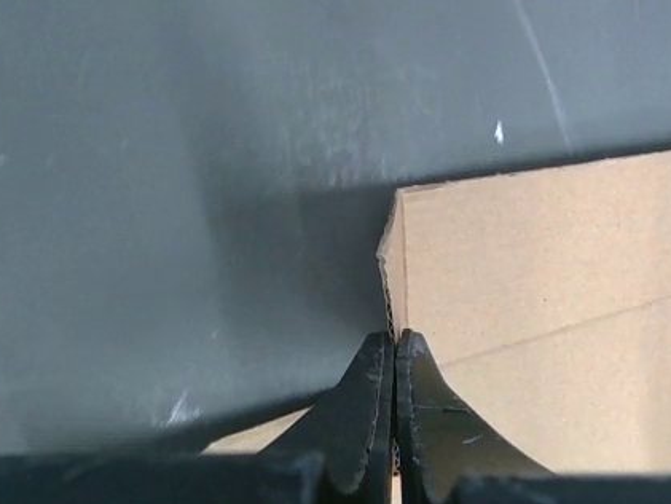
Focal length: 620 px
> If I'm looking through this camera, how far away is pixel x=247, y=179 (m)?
0.17 m.
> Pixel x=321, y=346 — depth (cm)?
19 cm.
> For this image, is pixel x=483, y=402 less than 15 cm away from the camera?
No.
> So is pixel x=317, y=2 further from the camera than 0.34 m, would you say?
No.
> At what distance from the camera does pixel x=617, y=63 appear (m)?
0.21 m.
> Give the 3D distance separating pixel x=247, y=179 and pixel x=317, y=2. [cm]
5 cm.
